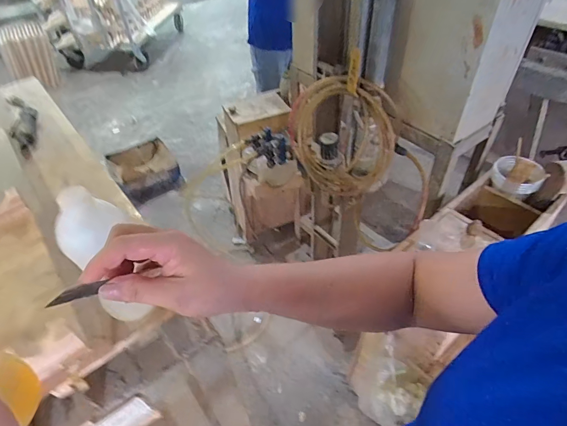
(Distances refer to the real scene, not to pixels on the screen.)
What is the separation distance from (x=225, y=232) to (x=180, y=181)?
46.2 centimetres

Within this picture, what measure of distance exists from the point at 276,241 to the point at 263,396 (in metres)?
0.711

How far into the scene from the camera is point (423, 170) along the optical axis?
35.69 inches

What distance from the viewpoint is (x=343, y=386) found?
1.347 metres

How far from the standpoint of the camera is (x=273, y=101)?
1.460 m

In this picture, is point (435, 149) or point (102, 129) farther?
point (102, 129)

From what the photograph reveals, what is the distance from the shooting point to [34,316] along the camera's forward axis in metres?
0.521

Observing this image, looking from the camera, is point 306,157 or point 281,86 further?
point 281,86

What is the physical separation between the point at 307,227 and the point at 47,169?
1111mm

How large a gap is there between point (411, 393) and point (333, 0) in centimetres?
99.9

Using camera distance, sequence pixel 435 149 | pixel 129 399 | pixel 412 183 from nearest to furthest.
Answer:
pixel 129 399 → pixel 435 149 → pixel 412 183

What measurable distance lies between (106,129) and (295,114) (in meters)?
2.068

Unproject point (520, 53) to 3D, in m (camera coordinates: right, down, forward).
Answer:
(0.522, -0.349, 0.799)

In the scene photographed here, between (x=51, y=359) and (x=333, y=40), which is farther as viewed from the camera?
(x=333, y=40)

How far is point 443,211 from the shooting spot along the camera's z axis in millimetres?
909

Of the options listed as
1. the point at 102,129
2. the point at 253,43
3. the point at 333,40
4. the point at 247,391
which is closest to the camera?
the point at 333,40

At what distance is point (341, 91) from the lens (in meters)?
0.878

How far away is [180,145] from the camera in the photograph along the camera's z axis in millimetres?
2521

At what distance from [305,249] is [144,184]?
101.2cm

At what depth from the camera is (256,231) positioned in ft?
5.648

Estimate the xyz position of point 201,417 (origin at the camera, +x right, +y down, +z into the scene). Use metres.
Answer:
(-0.292, 0.728, 1.294)

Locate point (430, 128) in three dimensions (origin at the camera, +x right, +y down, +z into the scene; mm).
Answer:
(351, -201, 869)

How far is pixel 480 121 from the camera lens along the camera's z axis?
2.870 feet
